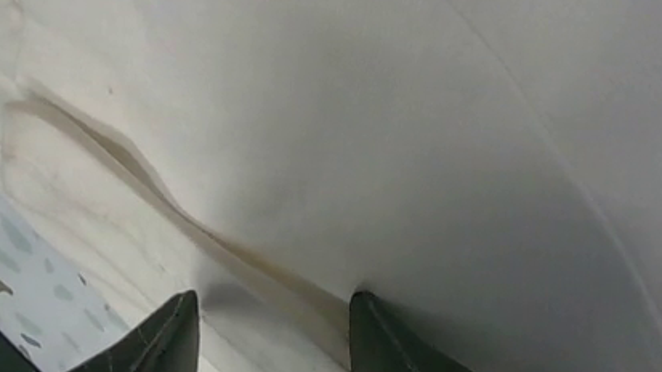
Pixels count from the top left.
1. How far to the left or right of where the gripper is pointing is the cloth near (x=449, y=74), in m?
right by 0.03 metres
